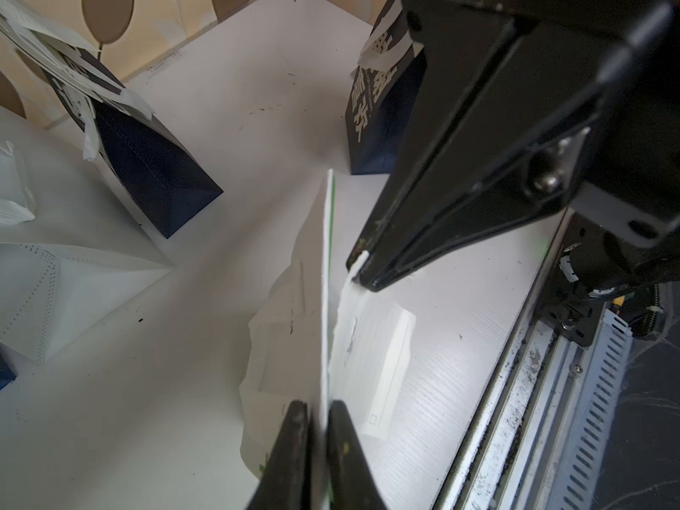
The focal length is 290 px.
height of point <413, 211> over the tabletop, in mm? 268 mm
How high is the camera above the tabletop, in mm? 351 mm
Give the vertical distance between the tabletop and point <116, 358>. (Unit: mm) 0 mm
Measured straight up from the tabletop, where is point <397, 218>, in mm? 264 mm
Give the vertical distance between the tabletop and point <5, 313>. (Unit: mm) 89 mm
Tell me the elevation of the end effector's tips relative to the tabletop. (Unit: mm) 243 mm
